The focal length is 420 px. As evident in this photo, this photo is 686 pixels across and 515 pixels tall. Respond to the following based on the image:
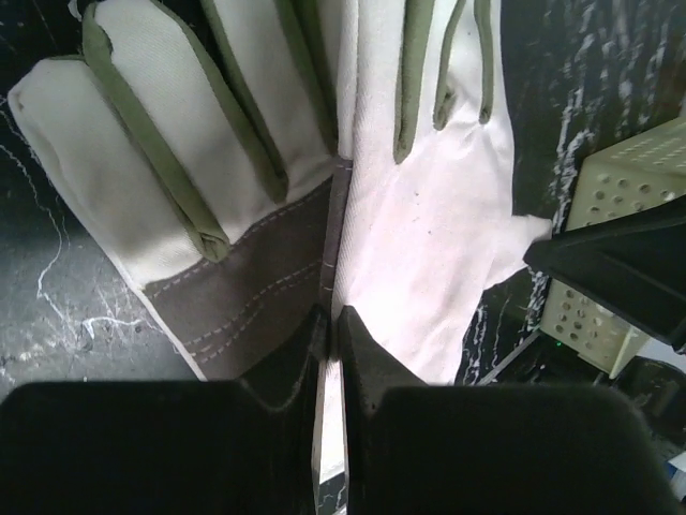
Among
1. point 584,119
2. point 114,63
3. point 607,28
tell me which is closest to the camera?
point 114,63

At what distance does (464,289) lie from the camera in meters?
0.208

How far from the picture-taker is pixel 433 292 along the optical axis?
0.639 feet

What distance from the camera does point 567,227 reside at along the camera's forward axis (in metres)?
0.395

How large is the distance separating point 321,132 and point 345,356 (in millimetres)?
113

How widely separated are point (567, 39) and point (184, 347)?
306mm

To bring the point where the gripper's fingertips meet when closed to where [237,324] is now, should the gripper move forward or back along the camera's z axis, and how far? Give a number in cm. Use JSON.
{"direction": "forward", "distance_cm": 4.5}

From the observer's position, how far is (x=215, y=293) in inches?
7.20

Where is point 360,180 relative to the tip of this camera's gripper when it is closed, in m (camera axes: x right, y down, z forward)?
(0.009, -0.045, -0.010)

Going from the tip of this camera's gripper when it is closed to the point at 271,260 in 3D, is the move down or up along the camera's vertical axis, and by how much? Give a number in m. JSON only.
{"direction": "up", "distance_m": 0.019}

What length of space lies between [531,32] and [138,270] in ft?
0.848

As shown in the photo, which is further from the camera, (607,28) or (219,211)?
(607,28)

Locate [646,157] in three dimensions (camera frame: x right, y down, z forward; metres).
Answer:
(0.262, -0.087, 0.349)

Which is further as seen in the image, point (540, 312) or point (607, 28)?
point (540, 312)

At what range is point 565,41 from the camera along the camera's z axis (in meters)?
0.280

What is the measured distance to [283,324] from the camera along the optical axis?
208mm

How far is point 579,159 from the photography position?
0.361 m

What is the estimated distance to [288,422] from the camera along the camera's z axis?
44 mm

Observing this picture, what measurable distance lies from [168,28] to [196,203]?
56 mm

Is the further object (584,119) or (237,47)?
(584,119)

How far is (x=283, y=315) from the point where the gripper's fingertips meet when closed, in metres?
0.062

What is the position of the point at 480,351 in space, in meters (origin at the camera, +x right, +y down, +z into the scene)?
(0.135, 0.083, 0.388)

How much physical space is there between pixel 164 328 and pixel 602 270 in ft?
0.725

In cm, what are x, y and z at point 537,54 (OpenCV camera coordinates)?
(12.9, -13.2, 26.5)

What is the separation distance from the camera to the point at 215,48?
0.484ft

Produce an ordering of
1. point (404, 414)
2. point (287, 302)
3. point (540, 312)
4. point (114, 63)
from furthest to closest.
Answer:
1. point (540, 312)
2. point (287, 302)
3. point (114, 63)
4. point (404, 414)
